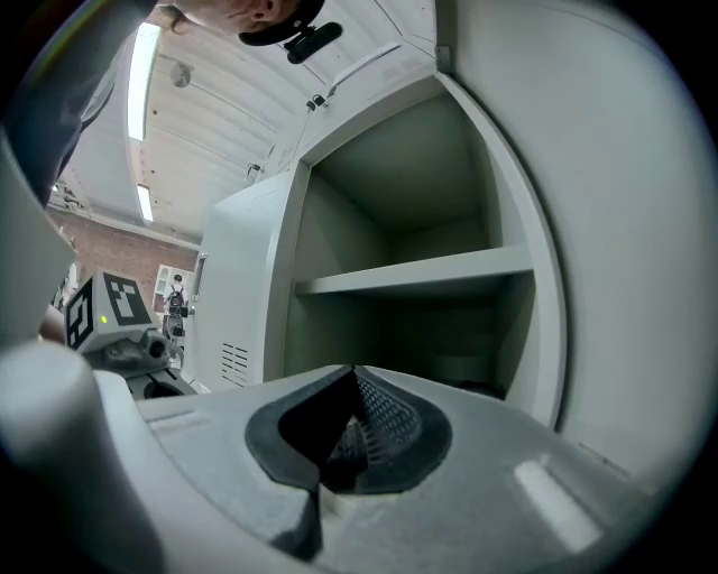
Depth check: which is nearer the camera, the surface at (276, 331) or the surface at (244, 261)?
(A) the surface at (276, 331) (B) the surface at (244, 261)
A
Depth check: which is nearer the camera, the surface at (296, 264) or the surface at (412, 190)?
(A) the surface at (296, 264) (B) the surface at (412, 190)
A
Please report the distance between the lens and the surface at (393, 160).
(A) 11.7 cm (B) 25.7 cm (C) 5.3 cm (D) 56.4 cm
B
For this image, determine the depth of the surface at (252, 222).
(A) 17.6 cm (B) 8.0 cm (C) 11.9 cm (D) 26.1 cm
D
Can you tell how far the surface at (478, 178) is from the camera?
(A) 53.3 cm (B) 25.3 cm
B
